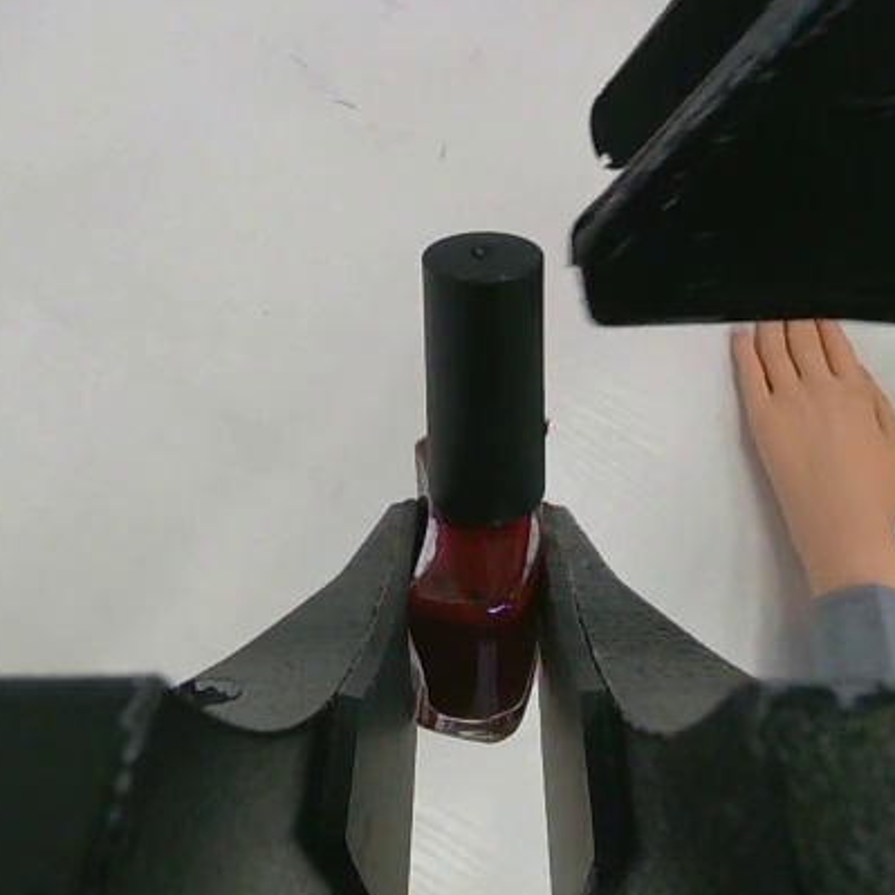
**how long the long black cap located at column 478, row 274 is in cm? No need to be exact.**
4

**The small dark red bottle located at column 483, row 447 less wide than 3 cm?**
Yes.

**Would you say the long black cap located at column 478, row 274 is wider than 2.9 cm?**
No.

